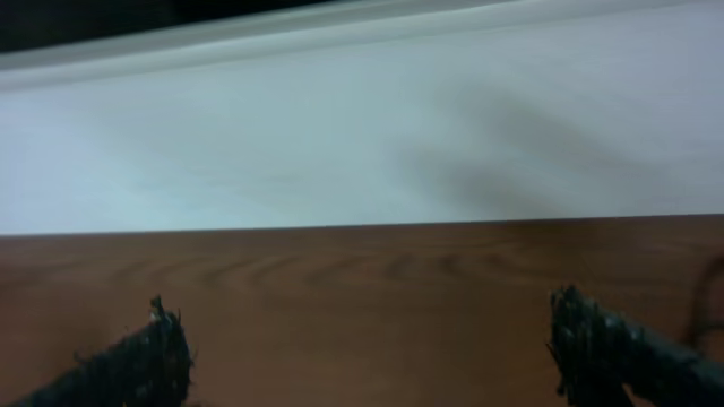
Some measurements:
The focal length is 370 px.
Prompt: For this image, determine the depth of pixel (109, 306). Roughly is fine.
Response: 68 centimetres

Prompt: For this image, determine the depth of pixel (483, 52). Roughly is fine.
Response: 39 centimetres

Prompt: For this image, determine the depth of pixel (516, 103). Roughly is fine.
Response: 43 centimetres

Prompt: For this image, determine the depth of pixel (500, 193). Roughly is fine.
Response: 56 centimetres

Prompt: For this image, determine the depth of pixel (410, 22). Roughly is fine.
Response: 37 centimetres

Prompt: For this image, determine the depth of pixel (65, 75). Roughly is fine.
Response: 48 centimetres

